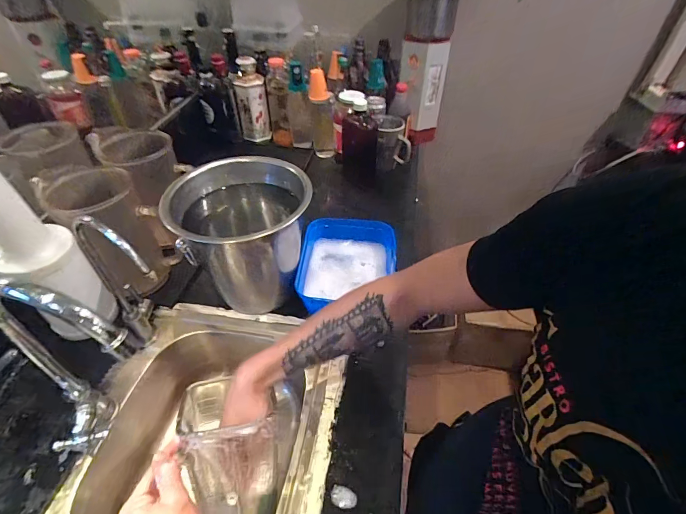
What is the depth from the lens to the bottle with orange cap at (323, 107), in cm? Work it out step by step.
Opposite edges: (318, 67), (325, 157)
Physical span across the line of sight ≈ 25.2 cm
Span in pixels = √((325 - 318)² + (157 - 67)²) = 90 px
Focal length ≈ 360 px
Depth = focal length · physical span / span in pixels = 360 · 25.2 / 90 = 100.8 cm
